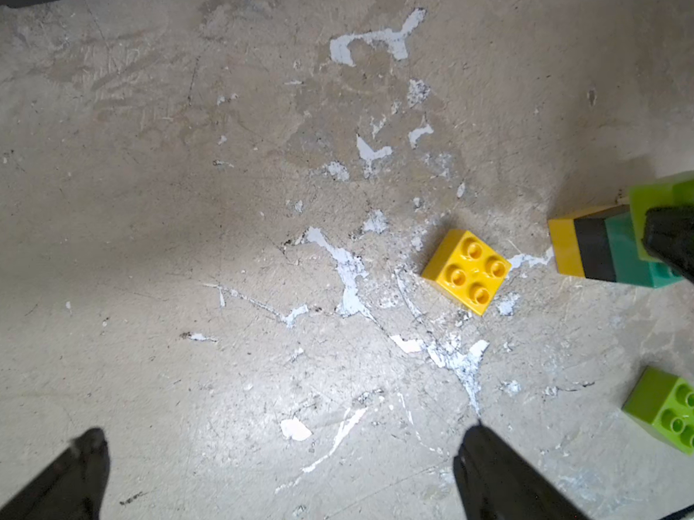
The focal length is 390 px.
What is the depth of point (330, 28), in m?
0.22
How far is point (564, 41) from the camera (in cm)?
23.8
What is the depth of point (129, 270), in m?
0.21
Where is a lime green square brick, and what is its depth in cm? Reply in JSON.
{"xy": [669, 409], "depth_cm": 22.7}
